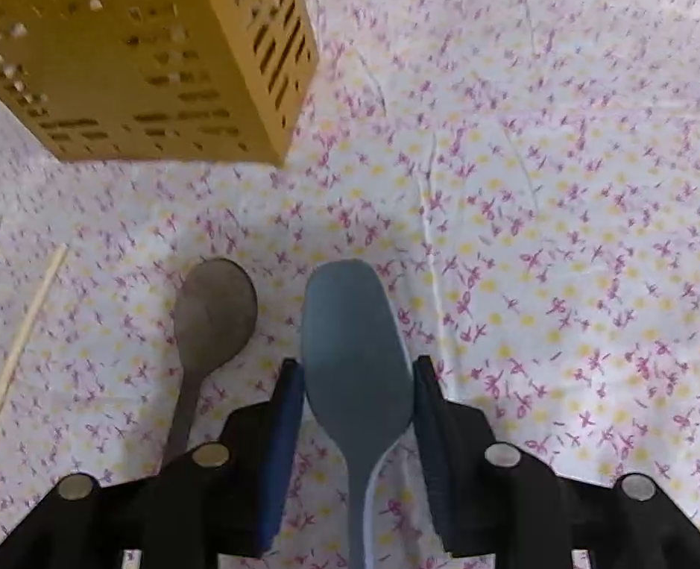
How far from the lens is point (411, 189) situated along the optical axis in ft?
0.585

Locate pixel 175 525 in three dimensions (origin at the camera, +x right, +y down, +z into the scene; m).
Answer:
(-0.027, 0.039, 0.062)

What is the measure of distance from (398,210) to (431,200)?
1.3 cm

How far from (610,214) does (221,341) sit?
159 millimetres

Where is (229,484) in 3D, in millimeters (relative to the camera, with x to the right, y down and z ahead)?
(-22, 37, 77)

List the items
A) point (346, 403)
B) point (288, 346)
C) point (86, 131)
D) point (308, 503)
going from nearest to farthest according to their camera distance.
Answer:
point (346, 403) < point (308, 503) < point (288, 346) < point (86, 131)

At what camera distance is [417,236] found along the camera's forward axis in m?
0.170

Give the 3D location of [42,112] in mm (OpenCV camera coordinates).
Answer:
(-157, -84, 183)

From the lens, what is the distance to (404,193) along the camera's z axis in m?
0.178

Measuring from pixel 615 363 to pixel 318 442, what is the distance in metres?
0.106

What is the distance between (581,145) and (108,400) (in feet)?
0.742

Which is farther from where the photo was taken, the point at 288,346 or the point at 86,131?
the point at 86,131

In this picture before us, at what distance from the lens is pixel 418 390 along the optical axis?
0.370 ft

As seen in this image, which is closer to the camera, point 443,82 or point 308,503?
point 308,503

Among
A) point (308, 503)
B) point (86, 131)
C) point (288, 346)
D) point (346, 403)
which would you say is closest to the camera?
point (346, 403)

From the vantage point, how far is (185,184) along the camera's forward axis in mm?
199

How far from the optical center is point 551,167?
0.171 m

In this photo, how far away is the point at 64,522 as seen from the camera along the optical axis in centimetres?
5.9

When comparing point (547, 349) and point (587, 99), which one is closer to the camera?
point (547, 349)

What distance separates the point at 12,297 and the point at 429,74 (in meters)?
0.244

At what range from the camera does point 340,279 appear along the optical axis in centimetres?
12.3

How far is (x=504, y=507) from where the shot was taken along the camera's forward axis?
0.230 feet

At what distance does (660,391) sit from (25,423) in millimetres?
264
